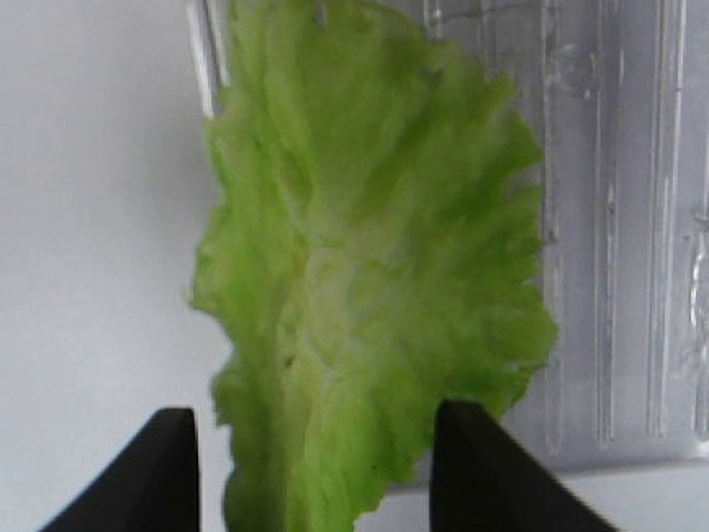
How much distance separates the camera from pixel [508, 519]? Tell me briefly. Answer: Along the camera's viewing axis, pixel [508, 519] is 8.7 centimeters out.
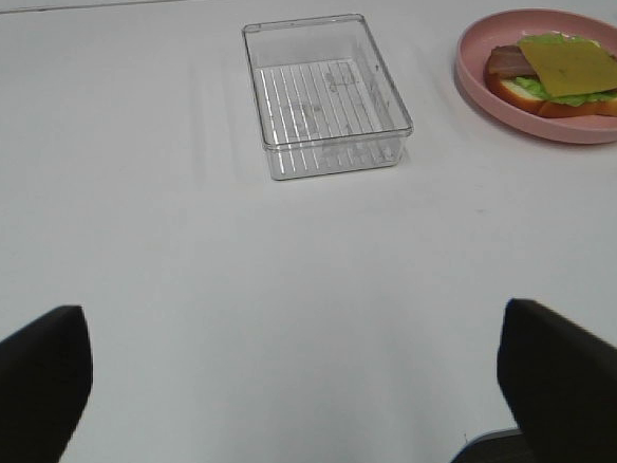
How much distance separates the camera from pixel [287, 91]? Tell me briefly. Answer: Along the camera's viewing axis, pixel [287, 91] is 55.6 centimeters out.
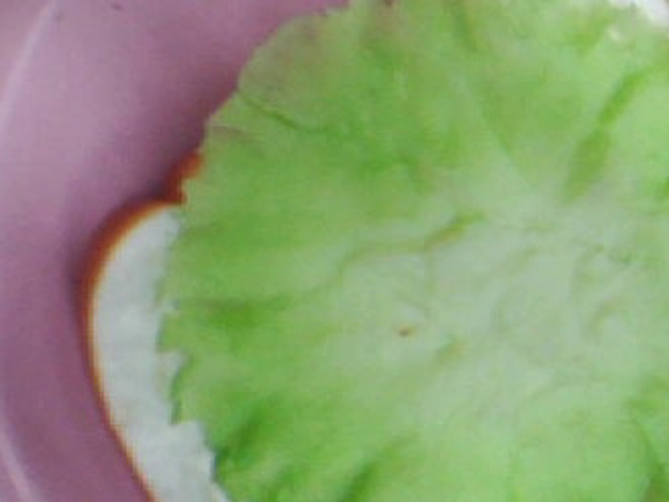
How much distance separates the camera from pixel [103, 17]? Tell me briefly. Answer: Along the camera's viewing axis, pixel [103, 17] is 18.4 centimeters out.
